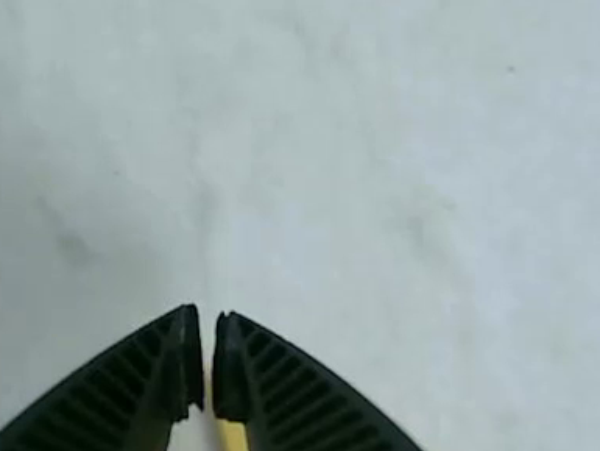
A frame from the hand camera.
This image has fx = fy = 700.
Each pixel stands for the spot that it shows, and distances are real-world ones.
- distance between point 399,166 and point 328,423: 6 centimetres
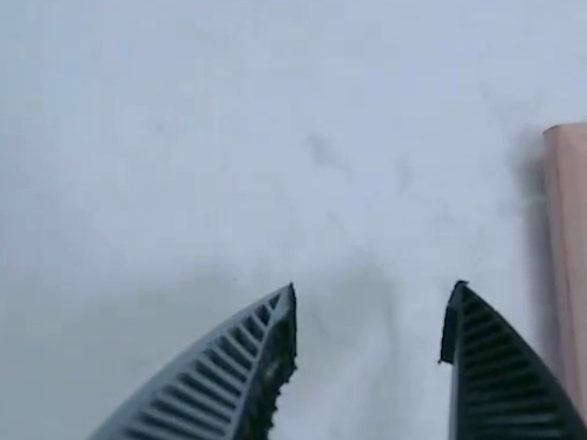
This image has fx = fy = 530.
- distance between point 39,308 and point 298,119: 9 centimetres
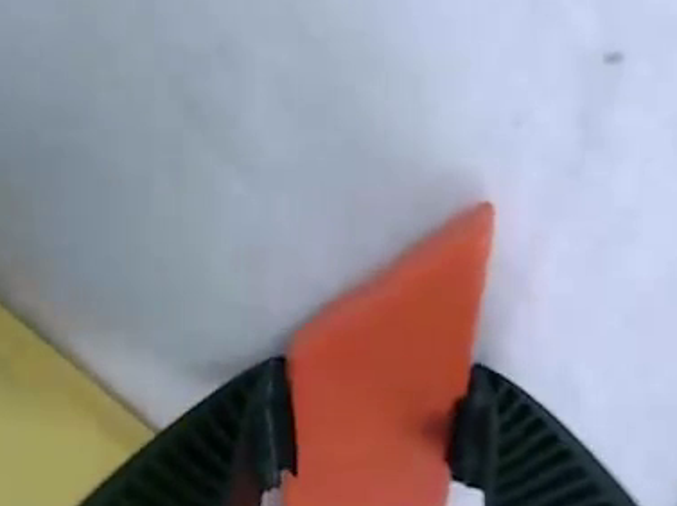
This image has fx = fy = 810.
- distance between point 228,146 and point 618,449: 7 centimetres
